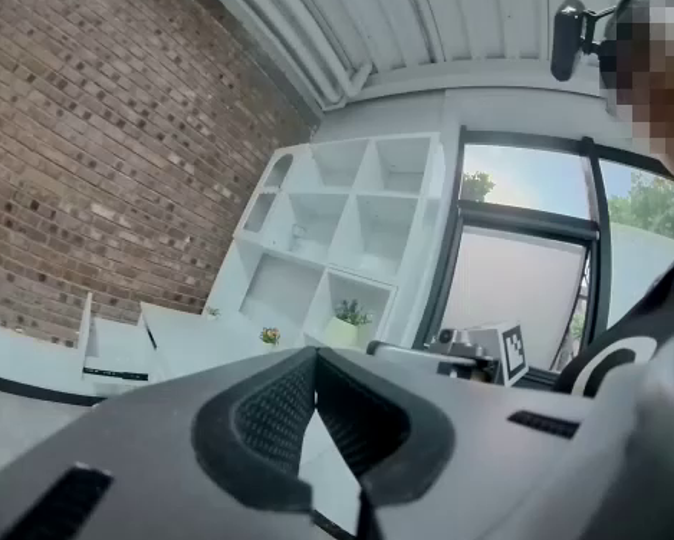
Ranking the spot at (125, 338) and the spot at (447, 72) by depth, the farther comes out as the spot at (447, 72).
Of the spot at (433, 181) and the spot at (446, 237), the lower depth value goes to the spot at (433, 181).
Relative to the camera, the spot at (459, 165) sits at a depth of 120cm.
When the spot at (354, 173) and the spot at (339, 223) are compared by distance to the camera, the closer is the spot at (339, 223).
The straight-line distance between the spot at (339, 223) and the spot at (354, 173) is 51cm.
